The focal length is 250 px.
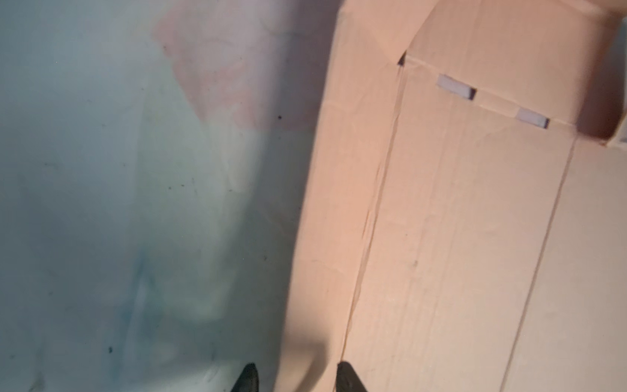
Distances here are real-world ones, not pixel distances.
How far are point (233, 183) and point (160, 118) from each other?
0.032 metres

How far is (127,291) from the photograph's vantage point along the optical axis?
0.280 ft

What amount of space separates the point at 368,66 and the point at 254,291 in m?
0.090

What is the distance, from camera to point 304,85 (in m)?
0.102

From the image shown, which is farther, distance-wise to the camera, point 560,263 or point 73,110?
point 560,263

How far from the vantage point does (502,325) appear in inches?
4.97

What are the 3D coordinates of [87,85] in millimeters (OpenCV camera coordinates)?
(-74, -33, 82)

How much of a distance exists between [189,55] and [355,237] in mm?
86

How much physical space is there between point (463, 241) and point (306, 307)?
77 mm

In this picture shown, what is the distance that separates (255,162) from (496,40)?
0.353ft

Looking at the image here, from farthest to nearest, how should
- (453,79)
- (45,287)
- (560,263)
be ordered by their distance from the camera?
(560,263) > (453,79) > (45,287)

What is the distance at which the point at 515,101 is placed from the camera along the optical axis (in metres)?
0.120

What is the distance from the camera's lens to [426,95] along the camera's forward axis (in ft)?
0.355

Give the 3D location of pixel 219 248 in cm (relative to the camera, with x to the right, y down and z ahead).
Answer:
(-3.7, 1.9, 9.4)

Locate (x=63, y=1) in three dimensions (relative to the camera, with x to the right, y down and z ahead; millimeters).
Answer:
(-77, -56, 80)

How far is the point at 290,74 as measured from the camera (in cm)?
10.0

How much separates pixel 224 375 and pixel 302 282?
2.03 inches

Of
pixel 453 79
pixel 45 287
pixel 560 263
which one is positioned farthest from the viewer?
pixel 560 263

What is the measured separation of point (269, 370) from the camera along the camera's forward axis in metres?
0.101

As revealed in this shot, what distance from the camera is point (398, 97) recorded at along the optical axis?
0.342 feet

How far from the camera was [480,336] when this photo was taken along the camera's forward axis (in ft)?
0.404

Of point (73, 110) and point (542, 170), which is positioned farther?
point (542, 170)

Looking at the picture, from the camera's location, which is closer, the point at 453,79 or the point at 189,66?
the point at 189,66
